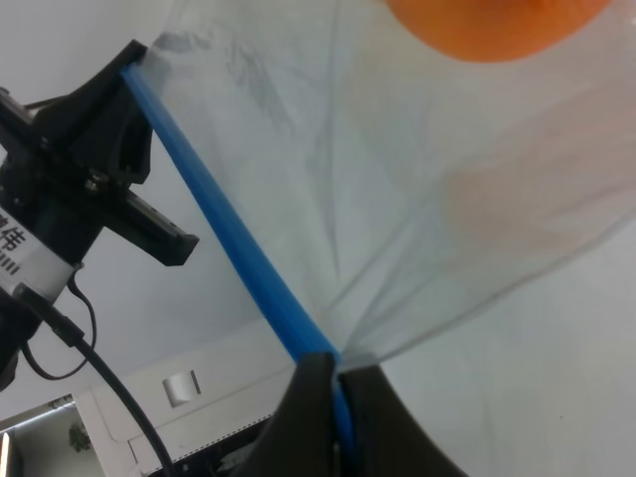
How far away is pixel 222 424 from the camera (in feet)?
4.287

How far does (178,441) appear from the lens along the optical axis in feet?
4.210

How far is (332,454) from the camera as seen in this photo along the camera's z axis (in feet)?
0.282

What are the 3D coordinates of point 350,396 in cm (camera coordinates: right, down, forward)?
(0.6, 2.5, 9.8)

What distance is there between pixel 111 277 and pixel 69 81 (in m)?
0.258

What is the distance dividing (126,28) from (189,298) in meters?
0.375

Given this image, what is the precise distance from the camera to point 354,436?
0.092 meters

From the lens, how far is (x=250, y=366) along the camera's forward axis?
49.58 inches

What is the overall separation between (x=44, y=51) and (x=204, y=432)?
2.951ft

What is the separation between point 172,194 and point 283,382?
0.679 metres

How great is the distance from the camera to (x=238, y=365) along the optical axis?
1246 mm

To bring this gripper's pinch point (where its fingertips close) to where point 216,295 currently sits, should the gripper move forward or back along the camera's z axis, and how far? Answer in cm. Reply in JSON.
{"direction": "forward", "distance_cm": 75.9}

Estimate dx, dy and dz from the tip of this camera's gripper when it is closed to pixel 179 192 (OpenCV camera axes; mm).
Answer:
(-179, -95, 649)

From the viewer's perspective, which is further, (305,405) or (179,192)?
(179,192)

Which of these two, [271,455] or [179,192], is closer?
[271,455]

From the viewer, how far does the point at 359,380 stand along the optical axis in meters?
0.102

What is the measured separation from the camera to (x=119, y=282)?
0.802 m

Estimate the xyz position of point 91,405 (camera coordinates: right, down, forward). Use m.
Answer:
(-0.447, 0.327, 1.207)

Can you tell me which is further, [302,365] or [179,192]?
[179,192]

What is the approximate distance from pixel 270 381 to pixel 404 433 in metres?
1.255

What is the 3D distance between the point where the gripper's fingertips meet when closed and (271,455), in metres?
0.040

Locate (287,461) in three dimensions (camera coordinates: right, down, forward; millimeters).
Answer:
(-4, 29, 80)

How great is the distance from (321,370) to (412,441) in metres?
0.025

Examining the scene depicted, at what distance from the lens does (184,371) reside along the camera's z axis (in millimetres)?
1205
